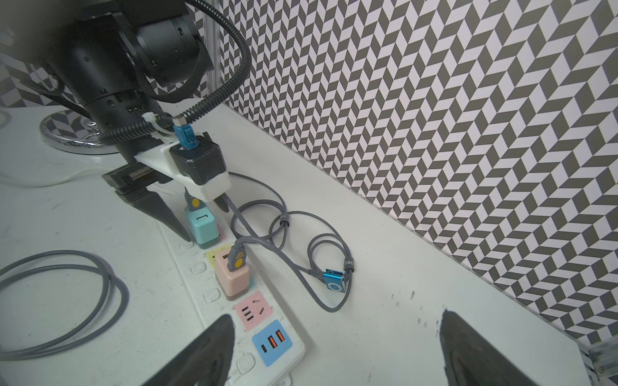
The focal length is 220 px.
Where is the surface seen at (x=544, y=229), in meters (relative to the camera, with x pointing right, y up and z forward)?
(0.403, -0.050, 0.390)

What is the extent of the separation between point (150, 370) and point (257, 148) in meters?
0.496

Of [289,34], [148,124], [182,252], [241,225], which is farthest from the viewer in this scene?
[289,34]

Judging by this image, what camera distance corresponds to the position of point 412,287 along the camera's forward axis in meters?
0.423

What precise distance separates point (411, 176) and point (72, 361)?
0.562 metres

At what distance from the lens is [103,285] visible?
259 mm

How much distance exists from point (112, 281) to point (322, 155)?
0.470 m

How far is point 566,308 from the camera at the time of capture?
1.344ft

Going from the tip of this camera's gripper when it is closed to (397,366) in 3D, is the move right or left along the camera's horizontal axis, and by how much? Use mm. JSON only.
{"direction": "right", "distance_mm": 102}

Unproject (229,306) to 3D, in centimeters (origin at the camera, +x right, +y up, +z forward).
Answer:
(-11.3, -12.3, 26.7)

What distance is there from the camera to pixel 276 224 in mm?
432

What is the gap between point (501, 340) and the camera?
39.7cm

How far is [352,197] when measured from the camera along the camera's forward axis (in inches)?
21.59

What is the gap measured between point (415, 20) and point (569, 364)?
2.192 ft

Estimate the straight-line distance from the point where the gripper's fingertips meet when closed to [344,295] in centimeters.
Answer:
27.9

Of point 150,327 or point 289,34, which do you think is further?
point 289,34

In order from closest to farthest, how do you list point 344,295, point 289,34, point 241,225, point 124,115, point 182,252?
point 124,115, point 182,252, point 344,295, point 241,225, point 289,34

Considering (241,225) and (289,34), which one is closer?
(241,225)

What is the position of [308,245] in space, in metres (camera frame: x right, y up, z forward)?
(-0.024, -0.082, 0.411)

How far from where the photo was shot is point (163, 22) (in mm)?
181

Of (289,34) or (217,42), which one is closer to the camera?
(289,34)

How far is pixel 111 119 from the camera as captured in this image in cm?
19.6

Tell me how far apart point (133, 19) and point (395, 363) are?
17.67 inches

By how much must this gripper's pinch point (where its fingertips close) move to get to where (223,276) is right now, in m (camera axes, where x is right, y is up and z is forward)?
(-0.122, -0.035, 0.163)

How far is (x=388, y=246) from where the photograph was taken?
48.6 cm

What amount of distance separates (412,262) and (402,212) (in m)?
0.113

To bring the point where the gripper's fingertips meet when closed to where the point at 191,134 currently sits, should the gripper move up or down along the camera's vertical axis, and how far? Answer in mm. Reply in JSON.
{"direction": "up", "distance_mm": 103}
